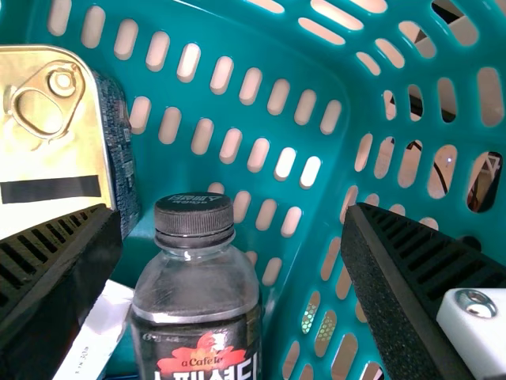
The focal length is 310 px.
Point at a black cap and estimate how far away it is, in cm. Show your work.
Location: (190, 219)
Edge pixels: (155, 221), (232, 218)
Size in the image = √((232 − 155)² + (221 − 218)²) = 77 px
Real size ≈ 3.7 cm
Depth = focal length × real size ÷ size in the image = 310 × 3.7 ÷ 77 = 14.9 cm
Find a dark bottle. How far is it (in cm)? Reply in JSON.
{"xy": [198, 324], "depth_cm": 13.8}
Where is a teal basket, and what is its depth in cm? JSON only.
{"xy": [315, 146], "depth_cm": 19.7}
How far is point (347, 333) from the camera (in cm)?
14.9
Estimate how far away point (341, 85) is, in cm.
18.9
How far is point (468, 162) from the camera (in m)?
0.115
